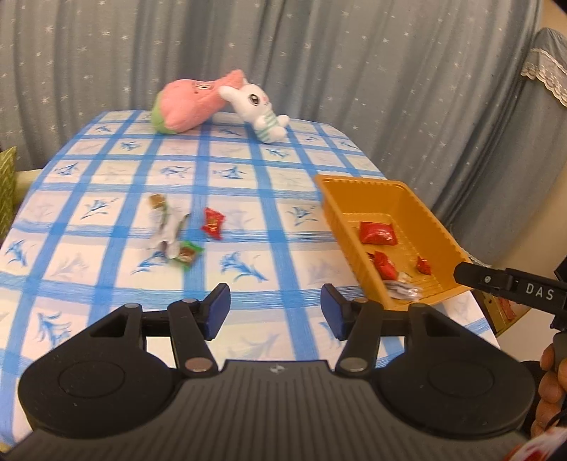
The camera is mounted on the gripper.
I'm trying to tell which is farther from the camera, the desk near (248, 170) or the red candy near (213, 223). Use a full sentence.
As for the desk near (248, 170) and the red candy near (213, 223), the farther away is the desk.

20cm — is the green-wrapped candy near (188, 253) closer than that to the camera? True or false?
false

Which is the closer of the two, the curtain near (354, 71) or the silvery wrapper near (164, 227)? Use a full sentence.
Comparing the curtain near (354, 71) and the silvery wrapper near (164, 227), the smaller distance from the camera belongs to the silvery wrapper.

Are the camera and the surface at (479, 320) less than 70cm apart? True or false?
true

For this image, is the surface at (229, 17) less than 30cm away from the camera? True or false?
false

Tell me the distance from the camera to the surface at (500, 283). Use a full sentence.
From where the picture was taken, the surface at (500, 283) is about 14.8cm away.

